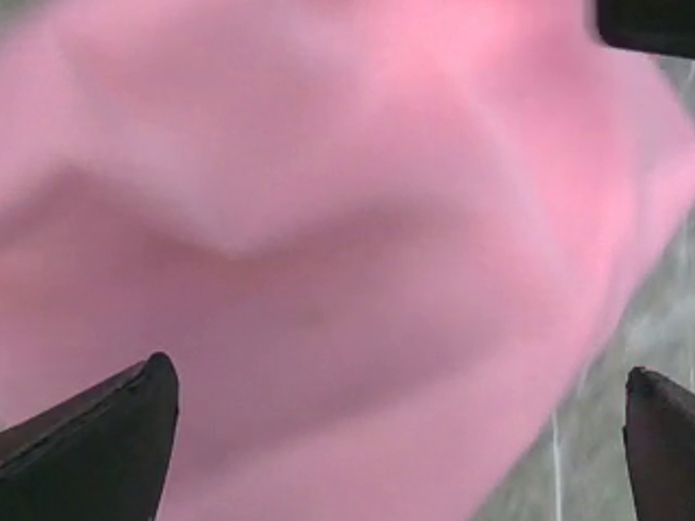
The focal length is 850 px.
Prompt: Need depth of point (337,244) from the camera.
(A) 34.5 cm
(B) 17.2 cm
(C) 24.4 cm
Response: (C) 24.4 cm

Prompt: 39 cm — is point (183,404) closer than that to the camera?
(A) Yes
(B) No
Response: (A) Yes

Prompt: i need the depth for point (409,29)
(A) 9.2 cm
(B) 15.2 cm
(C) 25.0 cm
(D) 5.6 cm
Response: (C) 25.0 cm

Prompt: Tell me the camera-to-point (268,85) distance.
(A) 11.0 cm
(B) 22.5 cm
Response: (B) 22.5 cm

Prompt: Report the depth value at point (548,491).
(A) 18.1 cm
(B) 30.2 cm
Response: (B) 30.2 cm

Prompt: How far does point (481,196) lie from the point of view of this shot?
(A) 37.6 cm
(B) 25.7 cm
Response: (B) 25.7 cm

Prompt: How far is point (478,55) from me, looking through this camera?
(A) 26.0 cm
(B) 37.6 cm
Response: (A) 26.0 cm

